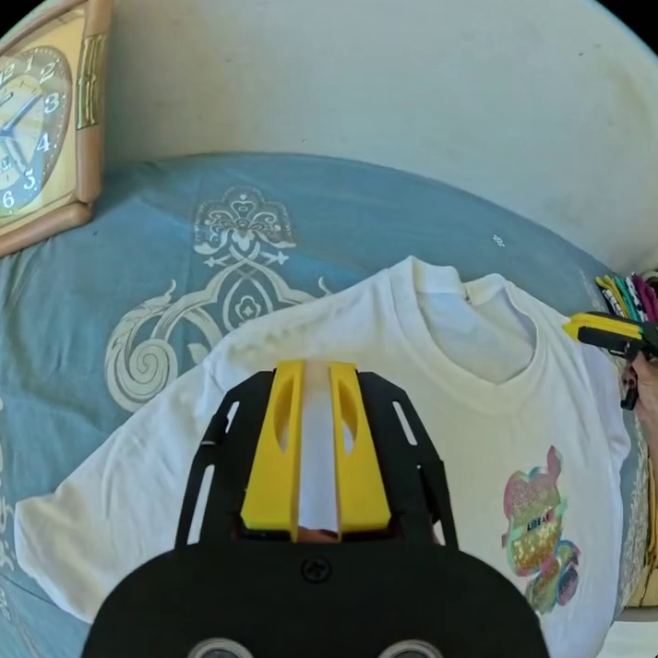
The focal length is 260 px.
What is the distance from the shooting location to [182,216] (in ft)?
0.824

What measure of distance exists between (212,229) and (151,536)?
27.9cm

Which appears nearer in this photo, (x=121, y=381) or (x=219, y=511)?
(x=219, y=511)

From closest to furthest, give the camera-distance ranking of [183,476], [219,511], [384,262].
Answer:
[219,511], [183,476], [384,262]

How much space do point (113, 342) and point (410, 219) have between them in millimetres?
363

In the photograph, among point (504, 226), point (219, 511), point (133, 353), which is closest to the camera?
point (219, 511)

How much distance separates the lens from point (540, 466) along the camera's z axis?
0.654 feet

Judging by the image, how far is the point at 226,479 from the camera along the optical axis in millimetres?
63

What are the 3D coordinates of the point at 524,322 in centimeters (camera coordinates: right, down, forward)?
(25.7, -1.9, 28.9)

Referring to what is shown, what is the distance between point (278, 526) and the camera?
2.07 inches

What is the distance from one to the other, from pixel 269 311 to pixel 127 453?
158 millimetres

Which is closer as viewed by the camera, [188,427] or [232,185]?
[188,427]

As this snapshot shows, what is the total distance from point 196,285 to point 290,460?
0.638ft

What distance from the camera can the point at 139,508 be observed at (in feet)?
0.387

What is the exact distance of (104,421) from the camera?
141mm

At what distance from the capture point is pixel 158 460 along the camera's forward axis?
5.47 inches

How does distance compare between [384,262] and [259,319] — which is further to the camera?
[384,262]

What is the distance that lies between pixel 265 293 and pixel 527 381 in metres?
0.295

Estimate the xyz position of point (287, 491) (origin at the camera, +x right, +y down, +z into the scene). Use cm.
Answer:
(-1.1, 4.4, 6.1)

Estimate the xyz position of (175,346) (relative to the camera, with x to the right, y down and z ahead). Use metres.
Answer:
(-0.120, 0.010, 0.182)

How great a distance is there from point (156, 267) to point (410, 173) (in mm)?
424

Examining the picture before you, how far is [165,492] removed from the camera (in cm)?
12.9

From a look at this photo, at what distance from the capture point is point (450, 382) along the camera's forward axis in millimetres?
216
